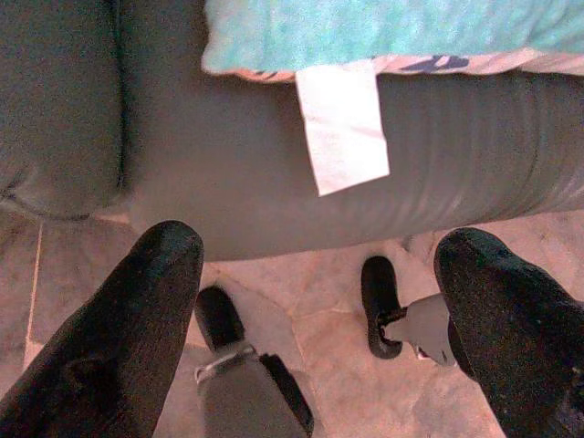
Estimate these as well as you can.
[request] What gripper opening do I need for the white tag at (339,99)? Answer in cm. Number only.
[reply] 4
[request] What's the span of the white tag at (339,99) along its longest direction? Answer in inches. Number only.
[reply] 3
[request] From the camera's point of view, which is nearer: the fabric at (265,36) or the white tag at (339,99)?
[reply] fabric
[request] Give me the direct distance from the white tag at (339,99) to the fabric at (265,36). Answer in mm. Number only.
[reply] 50
